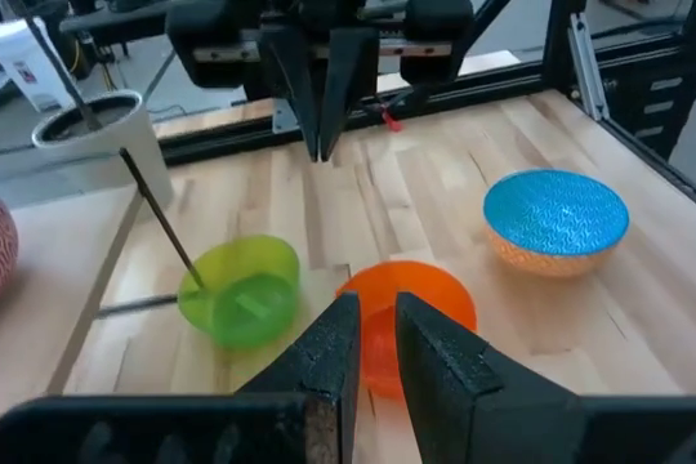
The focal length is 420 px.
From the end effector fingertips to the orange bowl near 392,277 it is 11 inches.
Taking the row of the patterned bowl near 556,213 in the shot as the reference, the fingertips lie below it.
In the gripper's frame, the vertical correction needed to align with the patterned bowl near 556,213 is 2 inches down.
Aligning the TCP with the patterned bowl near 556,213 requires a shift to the right.
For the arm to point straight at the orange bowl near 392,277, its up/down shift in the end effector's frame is 4 inches down.
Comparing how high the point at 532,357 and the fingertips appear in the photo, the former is lower.
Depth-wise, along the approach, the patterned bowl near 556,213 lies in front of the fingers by 11 inches.
